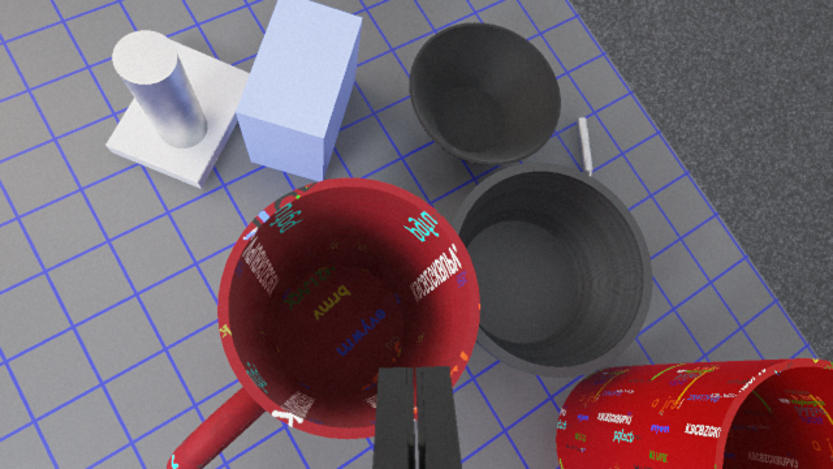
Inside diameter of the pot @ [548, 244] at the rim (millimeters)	92 mm
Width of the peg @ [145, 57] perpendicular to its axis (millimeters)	24 mm
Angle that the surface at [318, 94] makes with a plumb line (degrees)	90 deg
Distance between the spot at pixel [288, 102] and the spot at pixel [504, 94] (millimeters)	130 mm
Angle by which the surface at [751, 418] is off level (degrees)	90 deg
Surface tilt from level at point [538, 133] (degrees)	63 deg
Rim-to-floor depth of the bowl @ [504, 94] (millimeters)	31 mm
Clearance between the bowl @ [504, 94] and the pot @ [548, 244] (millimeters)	5 mm
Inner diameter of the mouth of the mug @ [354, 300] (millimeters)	76 mm
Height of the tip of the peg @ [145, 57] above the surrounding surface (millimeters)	63 mm
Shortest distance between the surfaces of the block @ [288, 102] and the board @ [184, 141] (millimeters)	11 mm
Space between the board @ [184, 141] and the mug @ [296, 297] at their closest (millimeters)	66 mm
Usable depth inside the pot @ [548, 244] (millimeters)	43 mm
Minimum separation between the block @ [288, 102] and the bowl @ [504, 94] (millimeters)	28 mm
